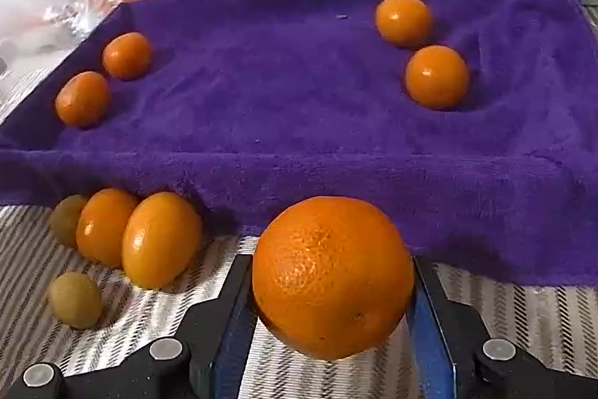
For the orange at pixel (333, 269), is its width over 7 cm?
no

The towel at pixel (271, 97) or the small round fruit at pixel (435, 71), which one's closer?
small round fruit

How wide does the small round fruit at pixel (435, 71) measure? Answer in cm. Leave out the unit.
3.1

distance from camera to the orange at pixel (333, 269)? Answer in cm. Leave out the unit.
9.5

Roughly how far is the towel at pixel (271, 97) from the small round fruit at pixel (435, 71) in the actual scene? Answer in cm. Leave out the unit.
9.6

